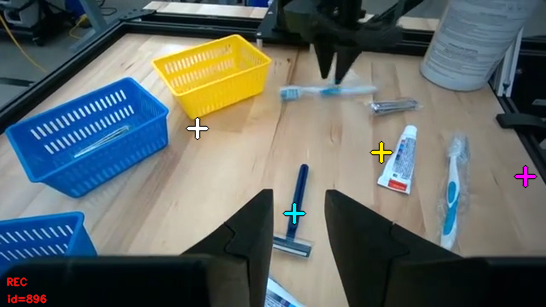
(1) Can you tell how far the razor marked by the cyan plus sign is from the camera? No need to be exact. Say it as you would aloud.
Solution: Thirty centimetres.
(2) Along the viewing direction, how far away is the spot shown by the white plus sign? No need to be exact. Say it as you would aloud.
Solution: Forty centimetres.
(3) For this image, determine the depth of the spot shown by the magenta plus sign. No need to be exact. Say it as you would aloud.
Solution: Thirty-three centimetres.
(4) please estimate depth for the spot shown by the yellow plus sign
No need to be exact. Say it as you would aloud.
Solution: Thirty-six centimetres.
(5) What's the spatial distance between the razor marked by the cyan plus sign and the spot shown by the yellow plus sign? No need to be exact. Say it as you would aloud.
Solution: Fifteen centimetres.
